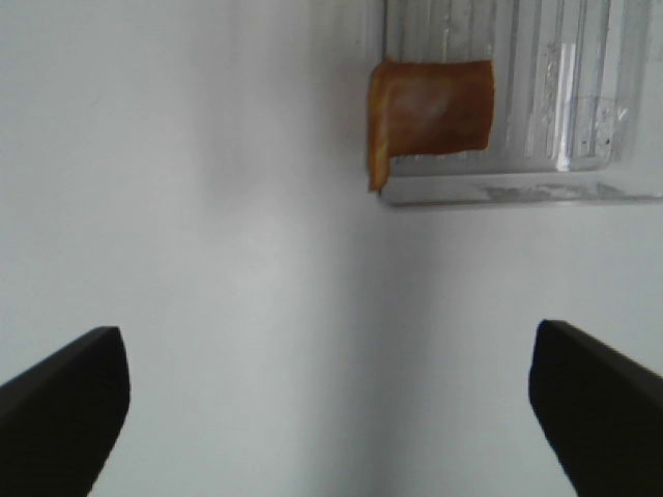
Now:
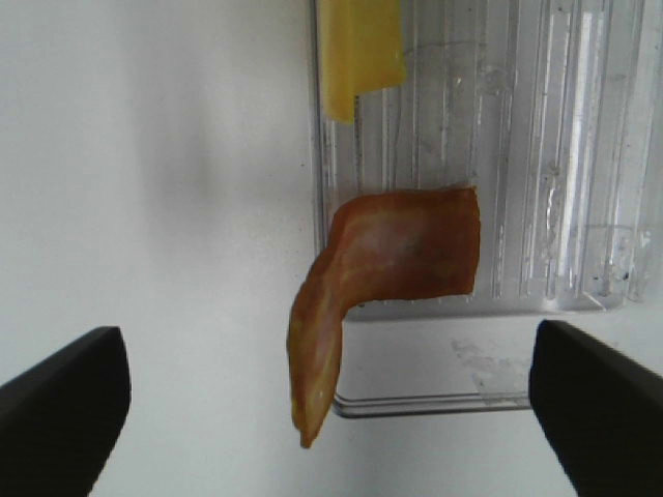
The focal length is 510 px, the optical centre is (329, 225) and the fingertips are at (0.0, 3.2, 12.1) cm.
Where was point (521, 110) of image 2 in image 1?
out of view
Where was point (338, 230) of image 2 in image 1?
[384, 84]
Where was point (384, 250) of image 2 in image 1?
[419, 112]
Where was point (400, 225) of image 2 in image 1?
[431, 91]
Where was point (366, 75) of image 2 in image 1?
out of view
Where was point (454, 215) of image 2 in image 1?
[473, 83]
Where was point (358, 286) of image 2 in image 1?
[398, 137]
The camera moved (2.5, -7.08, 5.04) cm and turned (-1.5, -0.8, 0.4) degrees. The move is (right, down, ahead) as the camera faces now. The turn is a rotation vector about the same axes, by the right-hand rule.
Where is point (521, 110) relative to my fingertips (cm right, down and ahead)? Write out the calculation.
Match in image 1: out of view, so can't triangulate
Estimated depth ≈ 18.7 cm
Right of the camera = (x − centre x) × depth ÷ focal length = (521 − 329) × 18.7 ÷ 510 = 7.0 cm
Down from the camera = (y − centre y) × depth ÷ focal length = (110 − 225) × 18.7 ÷ 510 = -4.2 cm
Offset = (right, down, depth) − fingertips = (7.0, -4.2, 18.7) − (0.0, 3.2, 12.1) = (7.0, -7.4, 6.6) cm
Would the fingertips close on that exact spot? no
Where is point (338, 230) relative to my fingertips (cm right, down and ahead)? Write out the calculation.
Match in image 1: (384, 84)
Lens distortion: small
Without the rotation = (384, 84) rotated by (1.5, 0.8, -0.4) degrees = (391, 69)
Disparity in y = 69 − 230 = -161 px
Pixels from centre = 69 − 225 = -156 px
Depth = (focal length × move down − pixels from centre × move ahead) ÷ disparity = (510 × (-7.08) − (-156) × 5.04) ÷ (-161) = (-3610.8 − (-786.24)) ÷ (-161) = -2824.56 ÷ (-161) = 17.5 cm
Right of the camera = (x − centre x) × depth ÷ focal length = (338 − 329) × 17.5 ÷ 510 = 0.3 cm
Down from the camera = (y − centre y) × depth ÷ focal length = (230 − 225) × 17.5 ÷ 510 = 0.2 cm
Offset = (right, down, depth) − fingertips = (0.3, 0.2, 17.5) − (0.0, 3.2, 12.1) = (0.3, -3.0, 5.4) cm
Would the fingertips close on that exact spot? no
